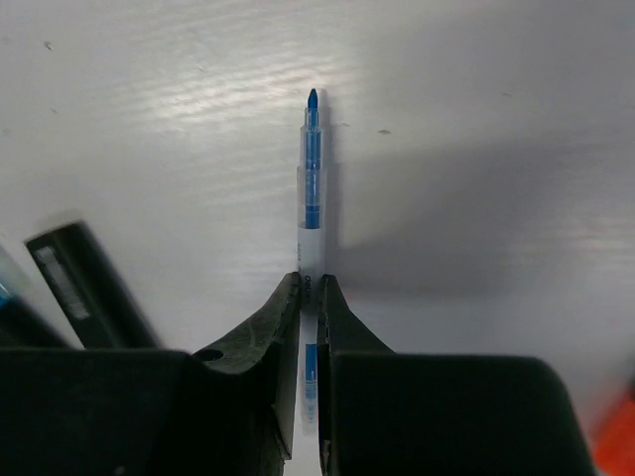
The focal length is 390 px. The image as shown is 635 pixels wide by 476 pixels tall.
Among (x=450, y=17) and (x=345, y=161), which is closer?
(x=450, y=17)

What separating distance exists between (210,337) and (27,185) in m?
0.099

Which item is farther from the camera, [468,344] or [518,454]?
[468,344]

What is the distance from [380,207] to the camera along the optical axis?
0.140 m

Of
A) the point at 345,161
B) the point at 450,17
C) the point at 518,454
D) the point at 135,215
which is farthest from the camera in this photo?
the point at 135,215

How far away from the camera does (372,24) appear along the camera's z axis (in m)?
0.120

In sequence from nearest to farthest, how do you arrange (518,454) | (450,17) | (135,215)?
(518,454)
(450,17)
(135,215)

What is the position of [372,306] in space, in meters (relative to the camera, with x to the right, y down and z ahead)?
(0.018, 0.029, 0.155)

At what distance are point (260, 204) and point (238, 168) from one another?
0.051 ft

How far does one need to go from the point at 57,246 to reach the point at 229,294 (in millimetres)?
71

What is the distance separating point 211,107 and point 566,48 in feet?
0.375

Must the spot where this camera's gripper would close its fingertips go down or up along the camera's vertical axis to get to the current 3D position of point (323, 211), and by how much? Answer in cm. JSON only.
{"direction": "up", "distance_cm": 2.7}

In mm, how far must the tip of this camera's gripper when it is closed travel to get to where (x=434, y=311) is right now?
49

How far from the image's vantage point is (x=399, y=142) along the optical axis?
0.431 feet

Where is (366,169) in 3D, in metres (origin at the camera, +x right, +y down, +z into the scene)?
(0.014, -0.023, 0.136)

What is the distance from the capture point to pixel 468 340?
154mm

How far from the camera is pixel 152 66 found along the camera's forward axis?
0.135 metres

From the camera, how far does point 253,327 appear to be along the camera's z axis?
0.302 feet

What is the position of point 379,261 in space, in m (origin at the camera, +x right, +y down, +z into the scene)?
(0.020, 0.010, 0.148)

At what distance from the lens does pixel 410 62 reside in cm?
12.2

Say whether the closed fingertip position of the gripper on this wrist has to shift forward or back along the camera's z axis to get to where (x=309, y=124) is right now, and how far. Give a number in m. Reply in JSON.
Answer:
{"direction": "back", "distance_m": 0.022}

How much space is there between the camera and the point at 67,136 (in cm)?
14.9

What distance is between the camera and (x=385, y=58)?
12.3 cm

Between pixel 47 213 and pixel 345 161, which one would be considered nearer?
pixel 345 161

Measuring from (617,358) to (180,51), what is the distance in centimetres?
19.6

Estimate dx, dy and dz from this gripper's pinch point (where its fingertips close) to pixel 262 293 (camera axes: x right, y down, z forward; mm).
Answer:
(-20, 5, 12)

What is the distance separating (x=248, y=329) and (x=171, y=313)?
96mm
